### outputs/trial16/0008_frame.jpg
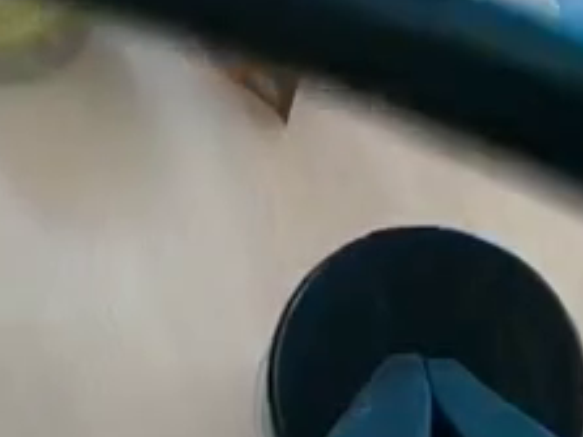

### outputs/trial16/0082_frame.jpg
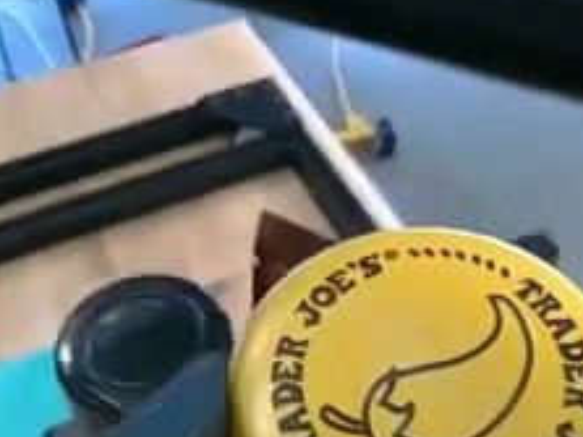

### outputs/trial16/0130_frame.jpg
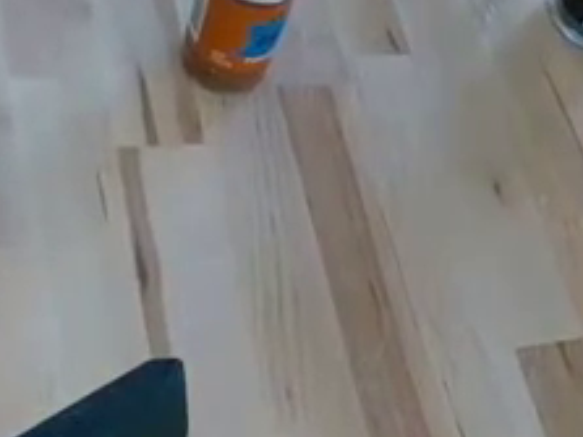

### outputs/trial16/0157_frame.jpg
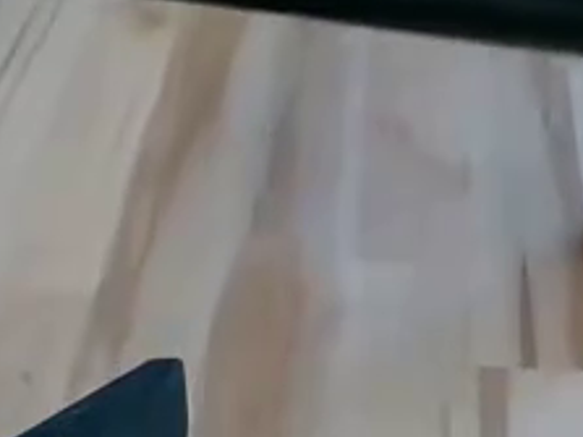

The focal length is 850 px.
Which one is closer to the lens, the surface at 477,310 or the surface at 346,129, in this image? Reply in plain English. The surface at 477,310 sits closer.
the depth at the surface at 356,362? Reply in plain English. About 28.2 centimetres.
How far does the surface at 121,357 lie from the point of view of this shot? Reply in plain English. Depth: 29.1 centimetres.
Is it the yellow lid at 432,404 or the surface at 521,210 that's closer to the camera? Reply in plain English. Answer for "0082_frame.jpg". The yellow lid at 432,404 is closer to the camera.
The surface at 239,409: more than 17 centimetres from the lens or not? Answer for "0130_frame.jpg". Yes.
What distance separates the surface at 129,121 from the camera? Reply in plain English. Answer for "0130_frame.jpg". It's about 41.6 centimetres away.
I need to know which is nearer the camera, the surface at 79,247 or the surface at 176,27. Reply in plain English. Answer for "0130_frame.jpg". Going with the surface at 79,247.
